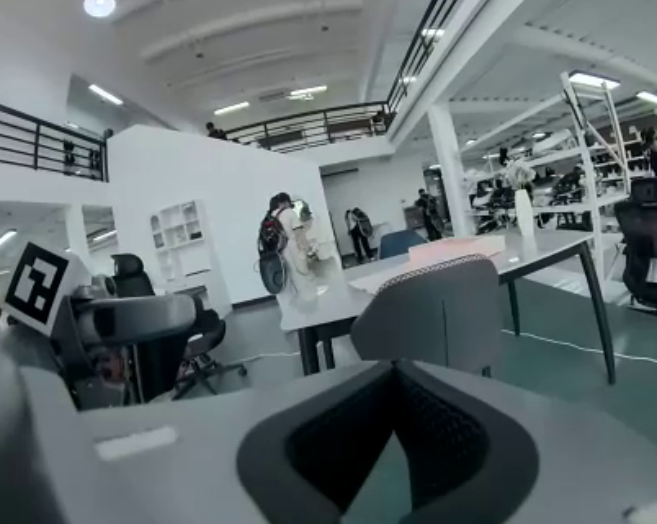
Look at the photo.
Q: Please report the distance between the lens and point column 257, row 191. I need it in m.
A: 4.052 metres
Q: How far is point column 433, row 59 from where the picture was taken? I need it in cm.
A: 220.8 centimetres
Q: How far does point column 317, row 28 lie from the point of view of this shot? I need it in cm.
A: 473.9 centimetres
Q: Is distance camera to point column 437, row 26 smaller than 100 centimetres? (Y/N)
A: N
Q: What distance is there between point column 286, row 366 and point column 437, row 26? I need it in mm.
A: 4476 millimetres
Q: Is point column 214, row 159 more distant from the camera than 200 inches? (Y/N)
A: N
